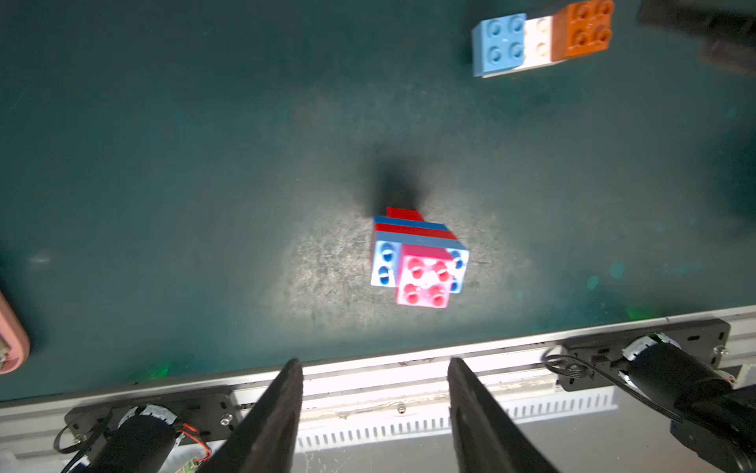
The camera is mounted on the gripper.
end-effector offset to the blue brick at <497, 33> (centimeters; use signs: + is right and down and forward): [+9.1, -12.2, +17.4]
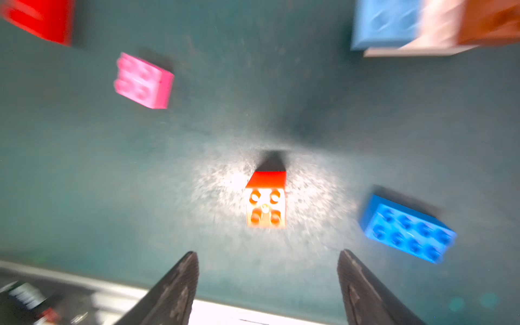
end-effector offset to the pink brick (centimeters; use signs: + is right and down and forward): [-10.9, -7.3, +11.2]
